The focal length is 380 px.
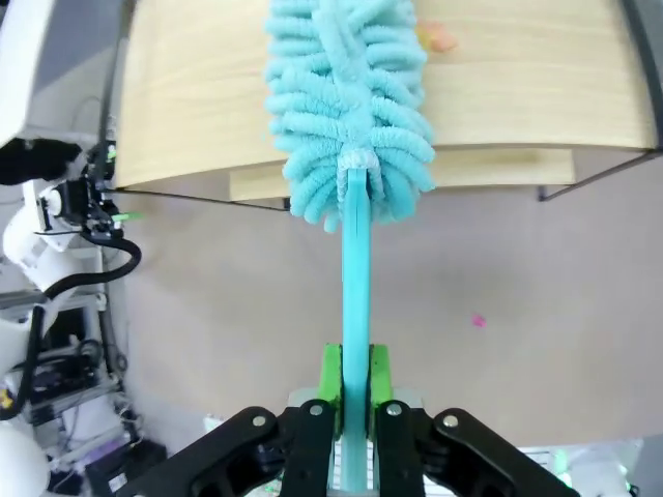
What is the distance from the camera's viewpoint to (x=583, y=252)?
0.46 meters

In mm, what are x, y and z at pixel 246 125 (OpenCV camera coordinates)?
(-56, -88, 237)

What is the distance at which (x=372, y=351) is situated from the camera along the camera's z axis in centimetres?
13.3

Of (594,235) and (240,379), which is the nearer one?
(594,235)

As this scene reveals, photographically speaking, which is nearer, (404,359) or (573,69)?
(573,69)

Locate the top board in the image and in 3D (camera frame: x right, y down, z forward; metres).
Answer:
[519, 83], at (0.110, -0.100, 0.181)

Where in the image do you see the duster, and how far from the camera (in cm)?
(346, 105), 12.3 cm

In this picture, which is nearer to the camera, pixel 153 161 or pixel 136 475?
pixel 153 161

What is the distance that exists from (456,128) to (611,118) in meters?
0.10

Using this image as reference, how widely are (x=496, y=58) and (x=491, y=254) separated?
0.37m

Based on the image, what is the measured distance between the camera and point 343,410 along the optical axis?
0.12 meters

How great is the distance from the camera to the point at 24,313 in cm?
142.9

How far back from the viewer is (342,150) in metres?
0.12

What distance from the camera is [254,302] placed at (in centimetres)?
63.5

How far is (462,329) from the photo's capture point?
0.53 metres

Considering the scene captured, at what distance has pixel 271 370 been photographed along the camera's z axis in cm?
63.3

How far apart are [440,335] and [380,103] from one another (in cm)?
47.2

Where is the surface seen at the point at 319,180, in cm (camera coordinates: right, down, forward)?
(-0.4, -2.7, 13.3)

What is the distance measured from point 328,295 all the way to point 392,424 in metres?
0.49
